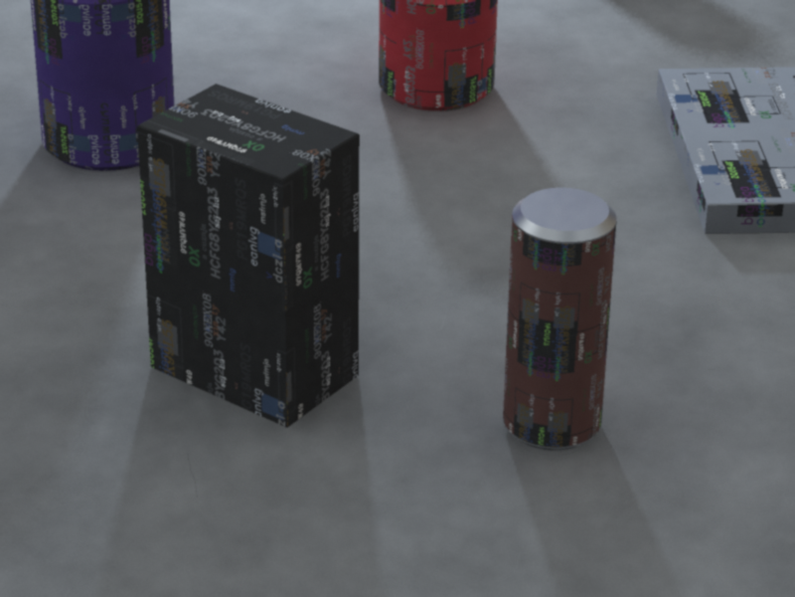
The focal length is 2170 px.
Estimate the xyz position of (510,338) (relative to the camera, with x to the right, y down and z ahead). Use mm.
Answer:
(59, 21, 1134)

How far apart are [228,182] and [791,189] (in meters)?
0.41

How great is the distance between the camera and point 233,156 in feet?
3.64

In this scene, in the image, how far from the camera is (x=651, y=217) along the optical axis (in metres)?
1.37

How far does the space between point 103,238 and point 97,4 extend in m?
0.14

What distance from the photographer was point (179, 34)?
159.4cm

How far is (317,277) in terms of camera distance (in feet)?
3.75

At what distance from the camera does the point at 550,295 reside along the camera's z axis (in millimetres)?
1100

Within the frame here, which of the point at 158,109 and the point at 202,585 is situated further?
the point at 158,109

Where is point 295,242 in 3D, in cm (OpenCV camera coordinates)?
(-5.2, -2.9, 111.6)

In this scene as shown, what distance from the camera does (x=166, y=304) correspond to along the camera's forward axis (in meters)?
1.19

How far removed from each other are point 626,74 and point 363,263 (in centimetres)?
32.4

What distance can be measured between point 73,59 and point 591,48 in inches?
16.06

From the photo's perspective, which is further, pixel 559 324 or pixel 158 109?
pixel 158 109

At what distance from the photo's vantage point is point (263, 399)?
3.837 feet

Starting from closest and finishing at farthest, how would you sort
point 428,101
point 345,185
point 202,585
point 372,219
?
1. point 202,585
2. point 345,185
3. point 372,219
4. point 428,101

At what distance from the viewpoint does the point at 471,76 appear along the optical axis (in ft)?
4.86
